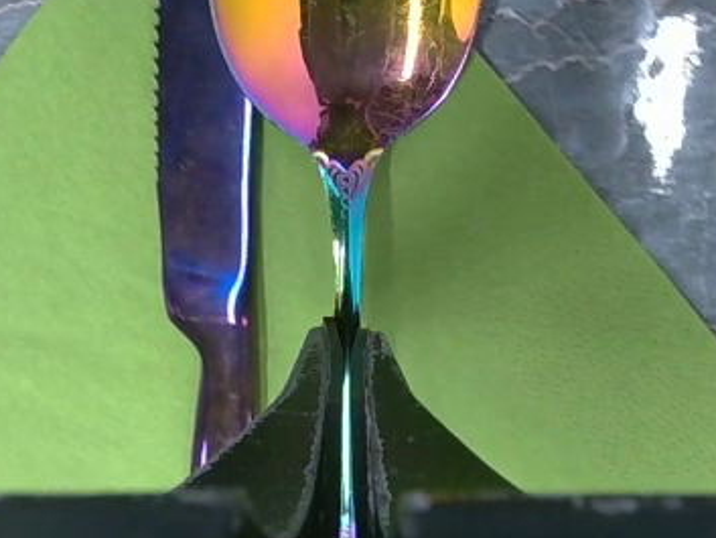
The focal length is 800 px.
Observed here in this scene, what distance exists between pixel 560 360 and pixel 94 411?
0.360 ft

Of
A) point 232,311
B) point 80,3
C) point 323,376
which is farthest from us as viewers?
point 232,311

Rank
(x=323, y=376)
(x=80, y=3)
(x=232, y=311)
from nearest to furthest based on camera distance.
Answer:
(x=323, y=376), (x=80, y=3), (x=232, y=311)

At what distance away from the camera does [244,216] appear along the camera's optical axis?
0.156 meters

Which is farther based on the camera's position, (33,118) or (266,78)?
(33,118)

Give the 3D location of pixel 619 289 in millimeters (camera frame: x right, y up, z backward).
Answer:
(49, -4, -148)

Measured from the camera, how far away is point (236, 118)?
14.6 cm

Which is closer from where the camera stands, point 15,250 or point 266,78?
point 266,78

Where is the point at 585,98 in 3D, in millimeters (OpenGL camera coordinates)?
(39, 29, -134)

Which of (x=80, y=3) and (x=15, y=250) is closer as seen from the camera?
(x=80, y=3)

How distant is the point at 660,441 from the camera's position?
162 millimetres

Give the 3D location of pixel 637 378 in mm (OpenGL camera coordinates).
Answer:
(55, -21, -156)

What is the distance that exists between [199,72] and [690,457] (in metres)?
0.123

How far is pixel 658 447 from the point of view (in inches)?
6.38

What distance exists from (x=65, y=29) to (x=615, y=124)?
102 mm

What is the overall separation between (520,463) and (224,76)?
0.101 meters

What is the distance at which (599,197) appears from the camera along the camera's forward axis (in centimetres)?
14.2

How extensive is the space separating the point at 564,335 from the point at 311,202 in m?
0.056

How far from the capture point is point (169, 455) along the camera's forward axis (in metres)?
0.192

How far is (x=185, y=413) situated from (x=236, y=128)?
7.2 cm

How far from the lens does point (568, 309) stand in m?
0.152

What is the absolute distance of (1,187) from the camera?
168 mm

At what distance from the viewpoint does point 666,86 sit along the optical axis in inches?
5.14
